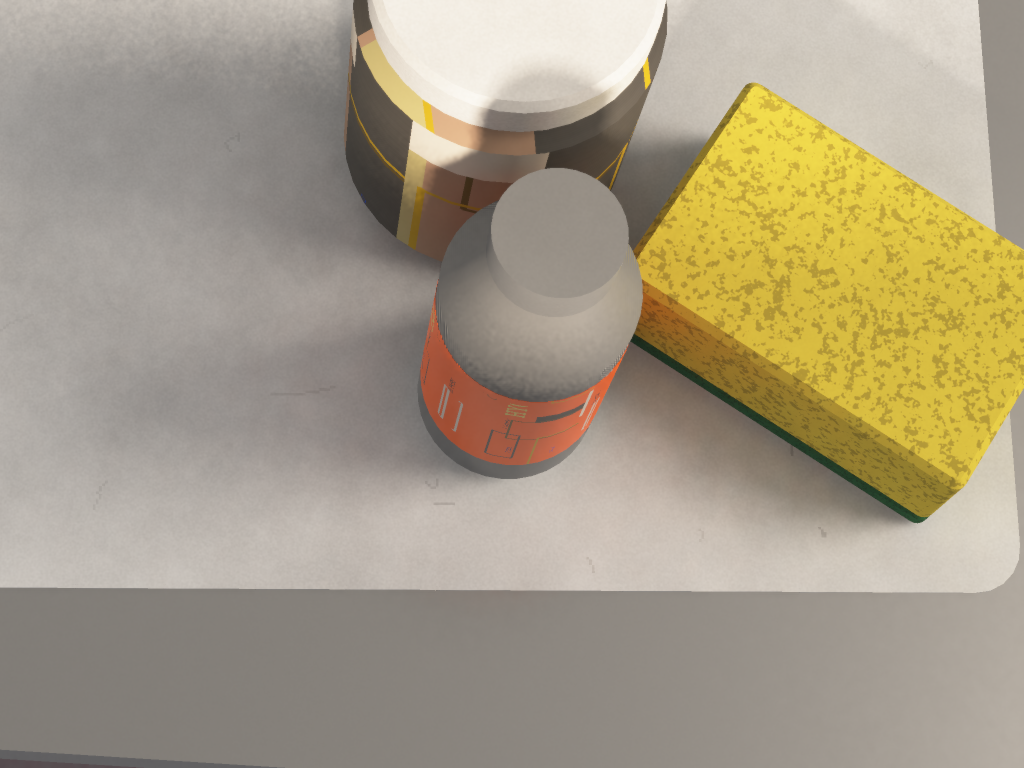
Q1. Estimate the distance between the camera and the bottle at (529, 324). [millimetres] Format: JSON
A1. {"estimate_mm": 519}

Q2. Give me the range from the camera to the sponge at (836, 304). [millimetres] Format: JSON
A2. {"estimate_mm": 596}

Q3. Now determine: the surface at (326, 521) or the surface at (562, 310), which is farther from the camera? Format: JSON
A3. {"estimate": "surface at (326, 521)"}

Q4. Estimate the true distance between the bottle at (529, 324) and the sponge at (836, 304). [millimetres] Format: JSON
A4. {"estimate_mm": 110}

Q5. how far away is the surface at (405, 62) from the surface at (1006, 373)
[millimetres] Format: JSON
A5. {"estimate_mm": 177}

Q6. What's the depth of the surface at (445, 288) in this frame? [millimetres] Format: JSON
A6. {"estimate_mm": 536}

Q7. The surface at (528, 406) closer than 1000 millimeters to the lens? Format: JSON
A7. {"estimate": true}

